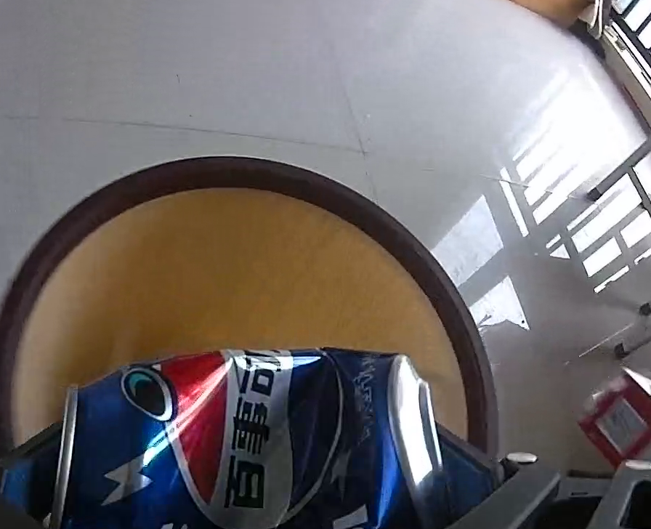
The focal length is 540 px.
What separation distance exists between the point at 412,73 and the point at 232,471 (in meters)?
1.416

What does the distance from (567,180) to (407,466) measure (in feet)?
5.020

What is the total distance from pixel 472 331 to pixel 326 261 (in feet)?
0.313

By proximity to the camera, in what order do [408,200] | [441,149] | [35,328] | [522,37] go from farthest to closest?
[522,37] > [441,149] > [408,200] > [35,328]

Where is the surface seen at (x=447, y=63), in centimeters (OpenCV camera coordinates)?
(37.3, -59.0, 150.4)

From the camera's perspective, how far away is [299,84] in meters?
1.176

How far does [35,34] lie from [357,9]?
90.5 centimetres

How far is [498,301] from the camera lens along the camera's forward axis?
1.070 m

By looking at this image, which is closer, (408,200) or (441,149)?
(408,200)

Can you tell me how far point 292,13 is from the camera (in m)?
1.331

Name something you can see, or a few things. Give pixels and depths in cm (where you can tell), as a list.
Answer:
- red wrapper (641, 418)
- crushed blue Pepsi can (240, 455): 11.2 cm

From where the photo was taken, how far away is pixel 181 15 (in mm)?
1165

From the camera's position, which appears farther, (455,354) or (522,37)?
(522,37)

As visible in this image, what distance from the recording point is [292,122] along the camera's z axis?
1.099m

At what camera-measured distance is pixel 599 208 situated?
1450 millimetres

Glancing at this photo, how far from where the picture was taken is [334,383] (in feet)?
0.399

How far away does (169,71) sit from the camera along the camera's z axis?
1.049m

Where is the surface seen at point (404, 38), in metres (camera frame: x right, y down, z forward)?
(0.244, -0.653, 1.478)
